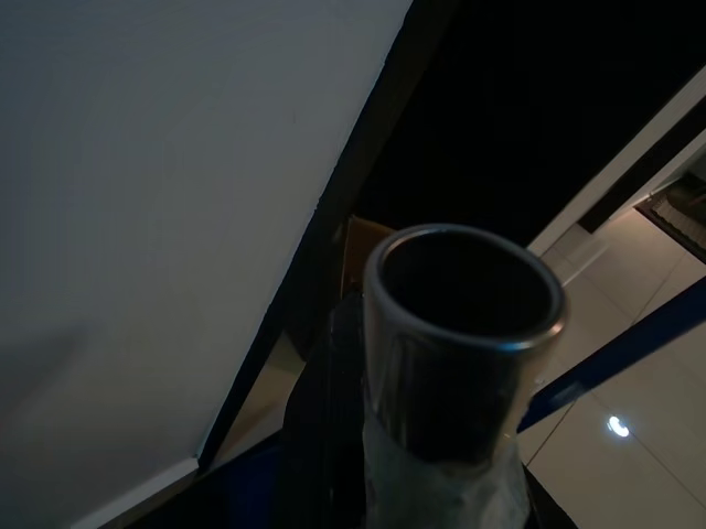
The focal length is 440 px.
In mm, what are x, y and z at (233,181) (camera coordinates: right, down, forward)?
(-69, -49, 255)

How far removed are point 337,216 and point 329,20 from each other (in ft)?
0.492

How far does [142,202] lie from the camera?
0.222m

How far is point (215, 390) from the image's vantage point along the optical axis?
0.514 meters

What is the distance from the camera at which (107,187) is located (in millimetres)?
201

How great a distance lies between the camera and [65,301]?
23.6 centimetres

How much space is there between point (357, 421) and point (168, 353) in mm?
328

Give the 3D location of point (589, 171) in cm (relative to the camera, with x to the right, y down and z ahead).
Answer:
(45.5, -18.0, 83.7)

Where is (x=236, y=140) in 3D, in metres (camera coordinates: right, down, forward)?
(-0.061, -0.066, 0.232)

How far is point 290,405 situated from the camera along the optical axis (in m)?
0.072

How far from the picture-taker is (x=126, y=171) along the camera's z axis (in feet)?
0.659

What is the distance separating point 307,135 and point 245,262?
0.115m

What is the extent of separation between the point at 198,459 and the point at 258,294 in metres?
0.417

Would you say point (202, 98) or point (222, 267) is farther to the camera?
point (222, 267)

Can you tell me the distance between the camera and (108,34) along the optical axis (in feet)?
0.504

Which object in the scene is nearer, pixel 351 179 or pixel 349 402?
pixel 349 402

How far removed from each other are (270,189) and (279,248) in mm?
76

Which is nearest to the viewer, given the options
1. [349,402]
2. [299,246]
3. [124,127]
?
[349,402]

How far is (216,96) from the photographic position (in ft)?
0.665

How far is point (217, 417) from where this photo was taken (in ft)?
1.946

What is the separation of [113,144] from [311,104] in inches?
4.28

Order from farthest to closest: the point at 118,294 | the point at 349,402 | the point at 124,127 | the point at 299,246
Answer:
the point at 299,246 → the point at 118,294 → the point at 124,127 → the point at 349,402
